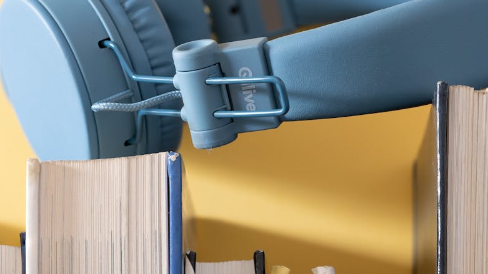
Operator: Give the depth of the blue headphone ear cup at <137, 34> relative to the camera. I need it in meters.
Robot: 0.397
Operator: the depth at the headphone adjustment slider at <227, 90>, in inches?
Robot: 14.4
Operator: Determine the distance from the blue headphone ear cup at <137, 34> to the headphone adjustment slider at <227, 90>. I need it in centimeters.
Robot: 4.7
